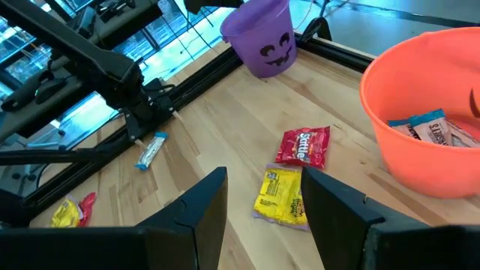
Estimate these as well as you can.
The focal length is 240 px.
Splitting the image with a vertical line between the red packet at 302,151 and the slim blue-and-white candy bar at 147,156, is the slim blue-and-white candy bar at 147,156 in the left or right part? Left.
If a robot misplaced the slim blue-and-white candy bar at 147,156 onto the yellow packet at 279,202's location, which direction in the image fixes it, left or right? Left.
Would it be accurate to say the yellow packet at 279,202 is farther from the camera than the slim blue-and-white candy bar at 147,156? No.
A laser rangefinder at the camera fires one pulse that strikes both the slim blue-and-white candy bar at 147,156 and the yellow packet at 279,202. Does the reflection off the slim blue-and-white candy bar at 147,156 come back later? Yes.
